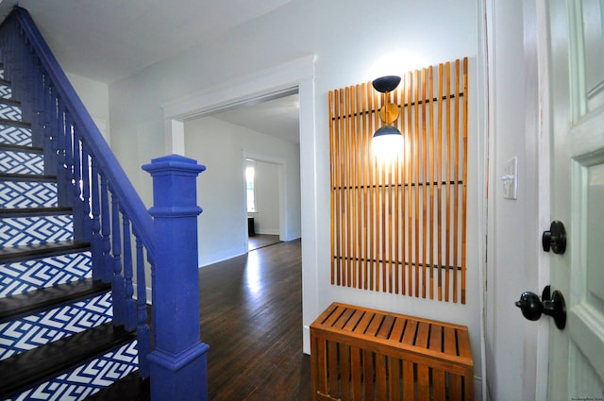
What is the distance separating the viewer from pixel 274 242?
7.05 metres

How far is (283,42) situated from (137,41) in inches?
64.9

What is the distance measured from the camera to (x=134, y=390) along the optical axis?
125 cm

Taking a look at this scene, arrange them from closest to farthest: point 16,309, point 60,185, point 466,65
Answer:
point 16,309 < point 466,65 < point 60,185

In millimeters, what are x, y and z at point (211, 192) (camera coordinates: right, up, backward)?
(-1780, 168, -4965)

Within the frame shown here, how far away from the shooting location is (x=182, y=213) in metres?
0.93

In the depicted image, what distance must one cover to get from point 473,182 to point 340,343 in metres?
1.27

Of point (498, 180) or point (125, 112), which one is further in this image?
point (125, 112)

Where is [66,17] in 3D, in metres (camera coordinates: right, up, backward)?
(-2.15, 1.67, -2.30)

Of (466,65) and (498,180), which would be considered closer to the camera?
(498,180)

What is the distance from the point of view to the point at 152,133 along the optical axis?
3.13m

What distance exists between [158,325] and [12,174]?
1744 millimetres

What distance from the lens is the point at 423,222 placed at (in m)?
1.66

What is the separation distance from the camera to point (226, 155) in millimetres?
5332

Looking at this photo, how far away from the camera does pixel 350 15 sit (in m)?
1.87

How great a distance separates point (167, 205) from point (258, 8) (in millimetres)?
2105

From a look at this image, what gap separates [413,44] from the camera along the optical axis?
1678mm

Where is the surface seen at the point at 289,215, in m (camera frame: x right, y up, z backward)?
(-0.37, -0.44, -7.40)

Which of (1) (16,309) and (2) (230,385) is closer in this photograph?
(1) (16,309)

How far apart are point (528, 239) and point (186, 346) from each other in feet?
4.10

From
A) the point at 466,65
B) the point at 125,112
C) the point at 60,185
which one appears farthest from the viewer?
the point at 125,112

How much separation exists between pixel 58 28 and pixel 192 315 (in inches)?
126

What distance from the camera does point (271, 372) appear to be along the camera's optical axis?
182cm
